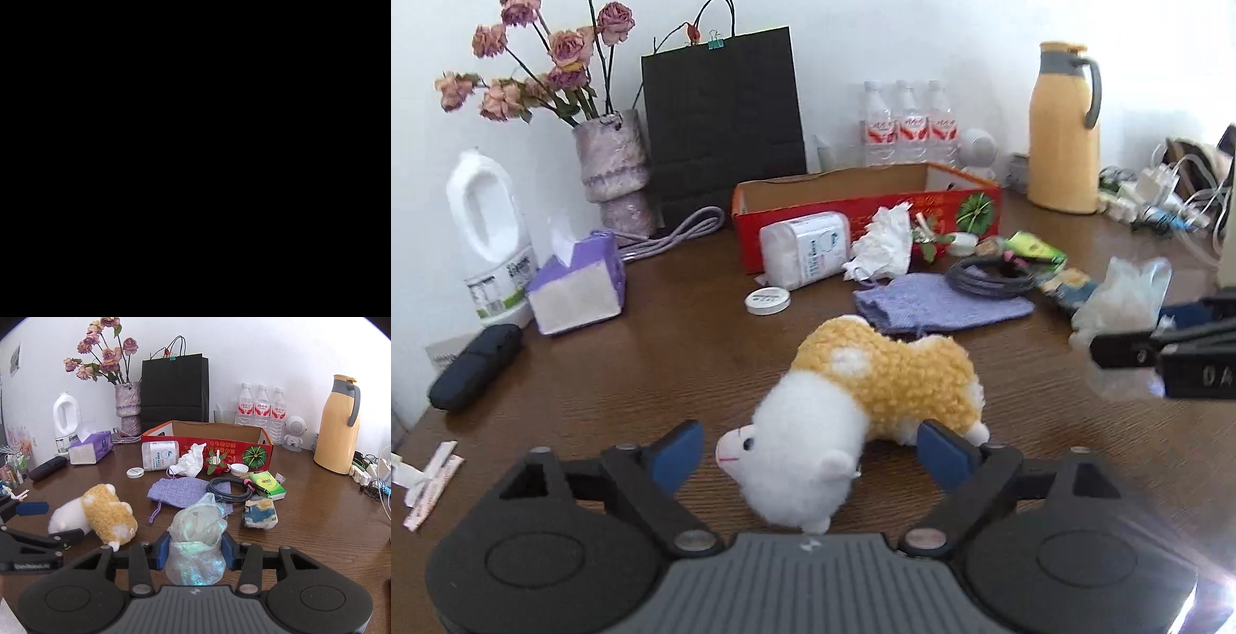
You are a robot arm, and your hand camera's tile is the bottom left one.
Distance of the yellow thermos jug located at (x=337, y=424) from the lens?

The camera is 38.2cm from the yellow thermos jug located at (x=337, y=424).

Say the depth of the white detergent jug located at (x=66, y=419).

Depth: 47.9cm.

I'd like to know which is nearer the camera: the black paper bag located at (x=175, y=393) or point (x=339, y=540).

It looks like point (x=339, y=540) is nearer.

Quick one: depth of point (x=148, y=354)?

Depth: 60.7cm.

Is point (x=141, y=560) farther from the camera than point (x=252, y=385)? (yes/no)

no

So how far is the white detergent jug located at (x=66, y=419) from point (x=252, y=385)?

That's roughly 69.2cm.

Does point (x=334, y=541) lie beyond 40cm of the camera? (yes/no)

no

